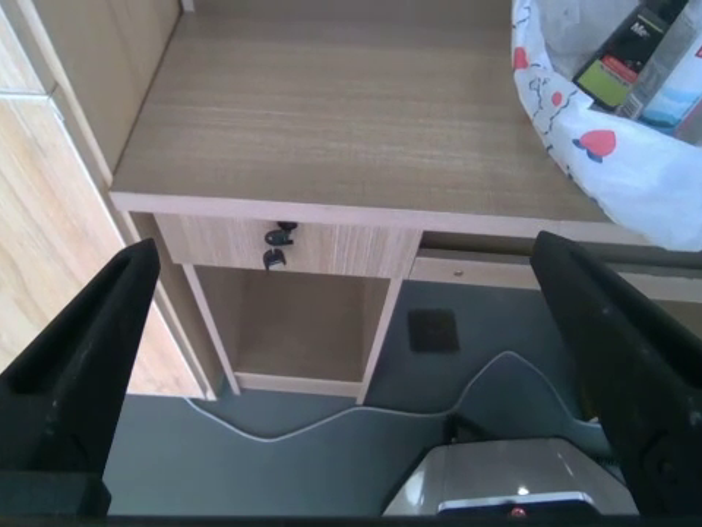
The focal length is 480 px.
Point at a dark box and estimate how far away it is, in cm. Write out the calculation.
Location: (622, 56)
Endpoints: (616, 31), (648, 59)
Size in pixels = sqrt((648 - 616)^2 + (59 - 31)^2) = 43 px
Physical size ≈ 3.9 cm
Distance = focal length * physical size / size in pixels = 480 * 3.9 / 43 = 43.5 cm
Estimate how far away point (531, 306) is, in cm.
120.1
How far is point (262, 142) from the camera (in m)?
0.505
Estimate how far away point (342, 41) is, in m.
0.607
